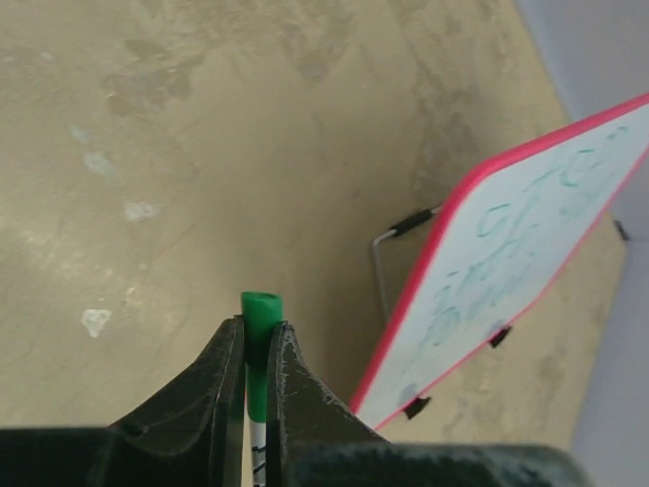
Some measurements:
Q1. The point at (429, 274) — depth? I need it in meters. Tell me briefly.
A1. In this image, the depth of the point at (429, 274) is roughly 0.264 meters.

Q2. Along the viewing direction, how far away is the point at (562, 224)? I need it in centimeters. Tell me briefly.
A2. The distance between the lens and the point at (562, 224) is 42.0 centimeters.

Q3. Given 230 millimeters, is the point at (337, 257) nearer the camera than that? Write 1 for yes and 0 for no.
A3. 0

